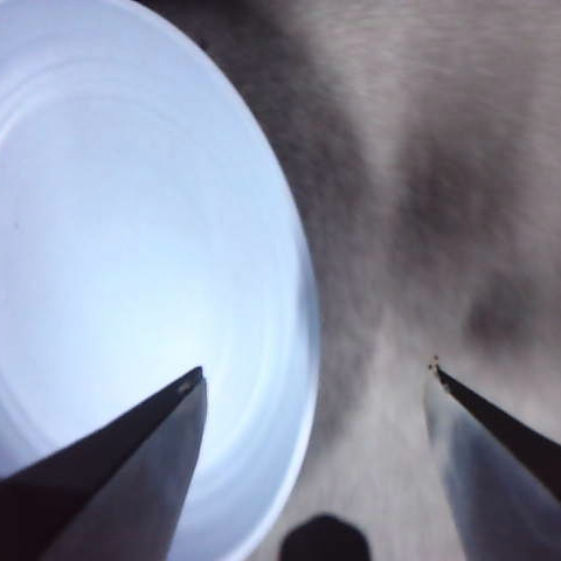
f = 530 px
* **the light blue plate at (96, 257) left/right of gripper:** left
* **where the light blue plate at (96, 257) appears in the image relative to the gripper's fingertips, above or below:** above
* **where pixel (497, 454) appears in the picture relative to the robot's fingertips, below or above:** below
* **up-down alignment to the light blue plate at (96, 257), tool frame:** up: 1 centimeter
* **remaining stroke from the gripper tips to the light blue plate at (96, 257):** 7 centimeters
